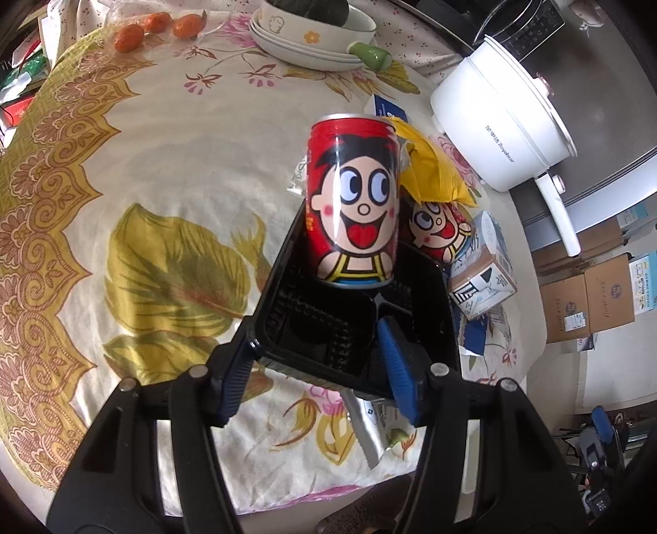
| range to the black plastic tray located at [361, 321] (centimetres) | 13 |
| measured distance the yellow snack bag located at [431, 172] to the red cartoon can located at [353, 201] (centimetres) | 10 |
| distance camera to the red cartoon can located at [353, 201] (centimetres) | 11 |
| Euclidean distance the black plastic tray located at [361, 321] to the spot at [357, 423] (centimetres) | 8 |
| the spot at [511, 353] camera range (centimetres) | 25 |
| measured depth of the yellow snack bag located at [431, 172] (centimetres) | 17 |
| est. distance the spot at [490, 193] to the spot at [469, 312] (centimetres) | 28 |
| depth reading for the spot at [469, 312] (centimetres) | 17 |
